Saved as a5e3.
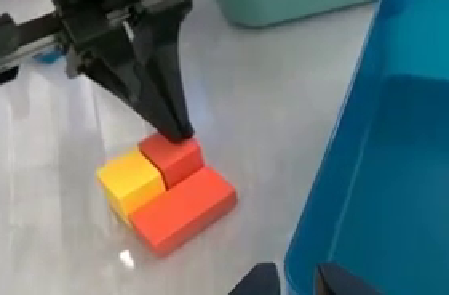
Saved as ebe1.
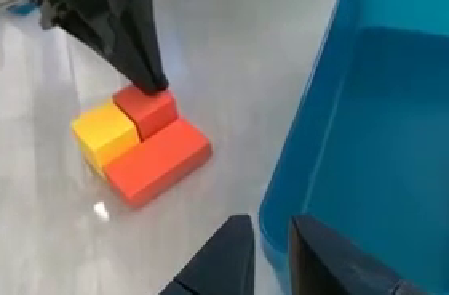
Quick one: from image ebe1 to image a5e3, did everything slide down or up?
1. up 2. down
2.
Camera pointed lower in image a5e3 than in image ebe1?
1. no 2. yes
1.
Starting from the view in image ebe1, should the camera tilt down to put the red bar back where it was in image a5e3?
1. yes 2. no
2.
